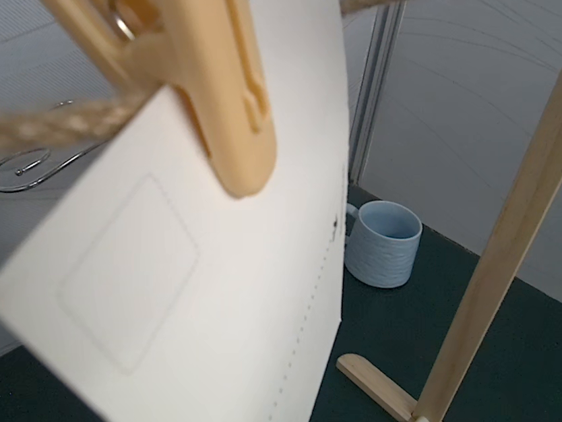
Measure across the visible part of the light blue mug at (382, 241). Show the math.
Actual size ≈ 12.4 cm
Edges: (381, 288), (384, 201)
Apparent size = √((384 − 381)² + (288 − 201)²) = 87 px
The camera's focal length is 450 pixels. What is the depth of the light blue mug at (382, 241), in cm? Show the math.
Distance = focal length × actual size / apparent size = 450 × 12.4 / 87 = 64.1 cm
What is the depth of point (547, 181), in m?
0.318
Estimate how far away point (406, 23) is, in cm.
77.2
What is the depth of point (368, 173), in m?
0.933
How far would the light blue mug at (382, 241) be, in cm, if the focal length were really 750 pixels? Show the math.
Distance = focal length × actual size / apparent size = 750 × 12.4 / 87 = 106.9 cm
